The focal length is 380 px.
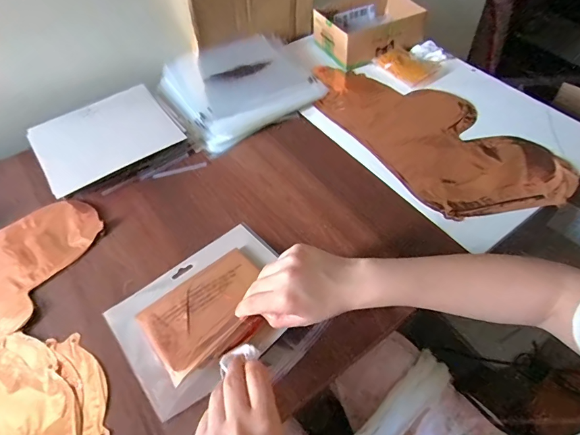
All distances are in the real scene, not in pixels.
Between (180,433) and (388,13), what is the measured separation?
2.782 feet

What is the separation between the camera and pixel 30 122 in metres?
0.652

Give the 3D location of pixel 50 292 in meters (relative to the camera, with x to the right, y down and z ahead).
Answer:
(-0.290, 0.091, 0.476)

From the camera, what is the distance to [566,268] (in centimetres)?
35.5

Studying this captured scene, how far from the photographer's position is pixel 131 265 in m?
0.498

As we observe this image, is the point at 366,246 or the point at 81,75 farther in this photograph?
the point at 81,75

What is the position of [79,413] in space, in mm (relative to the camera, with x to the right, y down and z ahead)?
(-209, 195, 389)

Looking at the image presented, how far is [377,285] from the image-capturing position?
0.366 meters

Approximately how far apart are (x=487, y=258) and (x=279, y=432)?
25.1cm

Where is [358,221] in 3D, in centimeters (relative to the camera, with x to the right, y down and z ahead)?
(9.4, 0.5, 51.6)

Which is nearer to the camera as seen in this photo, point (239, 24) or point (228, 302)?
point (228, 302)

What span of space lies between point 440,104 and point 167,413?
2.009 ft

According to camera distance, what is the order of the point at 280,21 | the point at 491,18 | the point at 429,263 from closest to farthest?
1. the point at 429,263
2. the point at 280,21
3. the point at 491,18

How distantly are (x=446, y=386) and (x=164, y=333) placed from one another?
0.384 meters

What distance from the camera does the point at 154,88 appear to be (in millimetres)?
735

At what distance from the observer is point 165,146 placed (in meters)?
0.594

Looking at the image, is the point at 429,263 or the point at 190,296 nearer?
the point at 429,263

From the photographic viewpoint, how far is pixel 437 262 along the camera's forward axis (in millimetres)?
371

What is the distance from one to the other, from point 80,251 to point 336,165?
14.80 inches

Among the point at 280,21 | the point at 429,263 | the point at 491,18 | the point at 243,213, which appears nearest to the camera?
the point at 429,263

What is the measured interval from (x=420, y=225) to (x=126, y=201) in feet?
1.366

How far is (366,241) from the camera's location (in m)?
0.494

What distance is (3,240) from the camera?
530 mm
